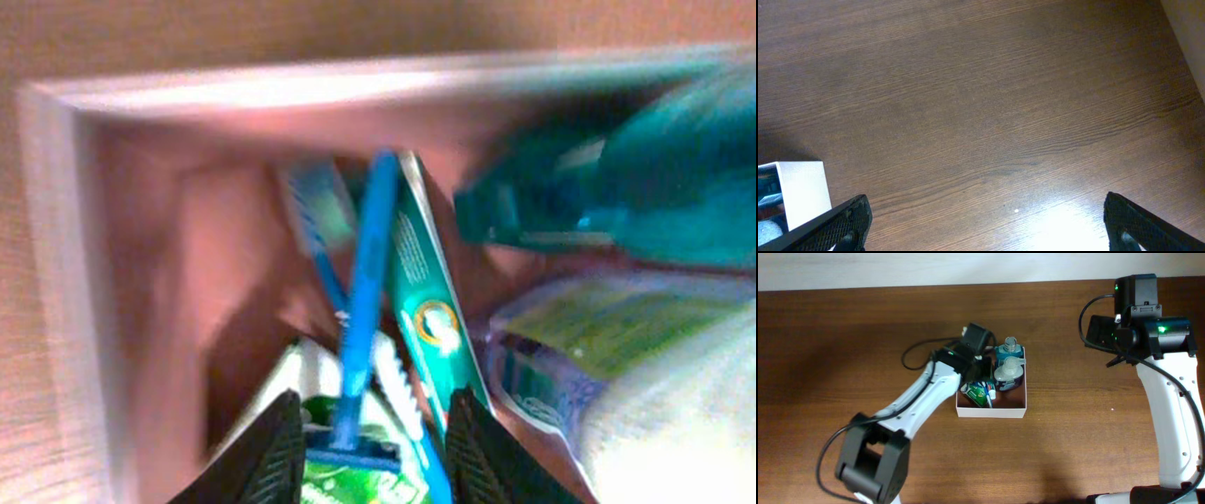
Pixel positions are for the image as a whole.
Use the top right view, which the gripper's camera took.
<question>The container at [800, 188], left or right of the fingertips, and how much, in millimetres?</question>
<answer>left: 218</answer>
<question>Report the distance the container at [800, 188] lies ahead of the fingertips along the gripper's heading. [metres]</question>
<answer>0.142</answer>
